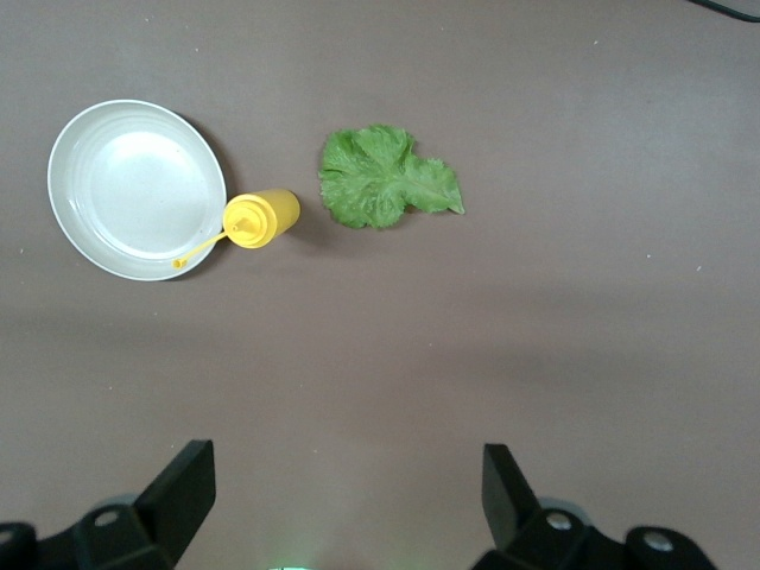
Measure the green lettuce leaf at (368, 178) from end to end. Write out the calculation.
Actual size ≈ 14.1 cm
Edge pixels: (321, 187), (444, 164)
Size in pixels = √((444 − 321)² + (187 − 164)²) = 125 px
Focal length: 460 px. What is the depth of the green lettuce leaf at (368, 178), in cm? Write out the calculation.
Depth = focal length × actual size / size in pixels = 460 × 14.1 / 125 = 51.9 cm
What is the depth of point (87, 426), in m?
0.605
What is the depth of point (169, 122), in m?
0.496
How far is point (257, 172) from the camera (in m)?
0.526
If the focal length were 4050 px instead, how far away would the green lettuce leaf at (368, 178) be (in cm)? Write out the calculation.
Depth = focal length × actual size / size in pixels = 4050 × 14.1 / 125 = 456.8 cm
